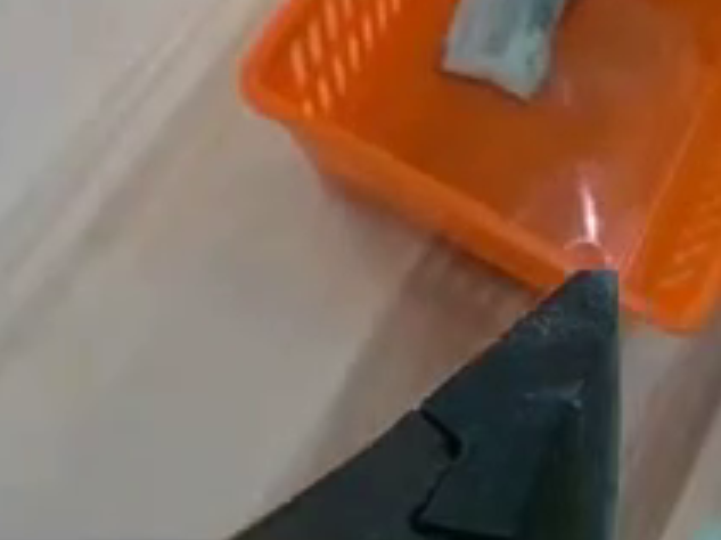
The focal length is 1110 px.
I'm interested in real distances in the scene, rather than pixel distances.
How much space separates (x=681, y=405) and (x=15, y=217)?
0.546ft

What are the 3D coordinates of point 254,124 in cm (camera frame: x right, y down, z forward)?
(-2.6, -3.7, 29.6)

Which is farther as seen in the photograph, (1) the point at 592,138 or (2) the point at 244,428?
(1) the point at 592,138

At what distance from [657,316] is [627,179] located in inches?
2.98

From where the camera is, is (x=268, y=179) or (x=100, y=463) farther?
(x=268, y=179)

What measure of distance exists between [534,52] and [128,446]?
13.7cm

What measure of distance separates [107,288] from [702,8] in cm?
17.7

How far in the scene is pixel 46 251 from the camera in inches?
11.19

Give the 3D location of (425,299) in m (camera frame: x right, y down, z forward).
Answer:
(0.017, 0.007, 0.285)

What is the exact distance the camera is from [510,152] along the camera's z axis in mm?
295

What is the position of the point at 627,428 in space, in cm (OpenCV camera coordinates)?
(6.7, 4.1, 27.8)

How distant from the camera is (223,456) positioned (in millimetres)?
273

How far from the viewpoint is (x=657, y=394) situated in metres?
0.28

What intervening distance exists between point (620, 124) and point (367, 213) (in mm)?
73

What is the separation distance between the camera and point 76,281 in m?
0.28

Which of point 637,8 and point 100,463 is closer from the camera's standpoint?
point 100,463

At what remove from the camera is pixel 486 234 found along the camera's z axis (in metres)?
0.24

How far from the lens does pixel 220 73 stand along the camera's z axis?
0.30 meters

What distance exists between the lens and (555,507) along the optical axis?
7.5 cm

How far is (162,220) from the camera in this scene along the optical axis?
28.7 cm

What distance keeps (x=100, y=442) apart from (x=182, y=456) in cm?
1.8
